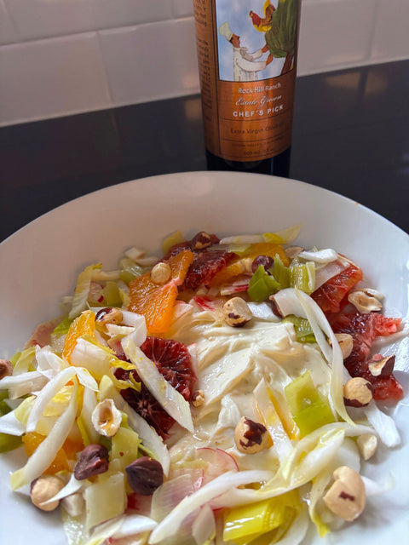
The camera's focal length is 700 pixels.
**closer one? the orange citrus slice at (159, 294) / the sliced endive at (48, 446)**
the sliced endive

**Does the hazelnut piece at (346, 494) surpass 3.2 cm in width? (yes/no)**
no

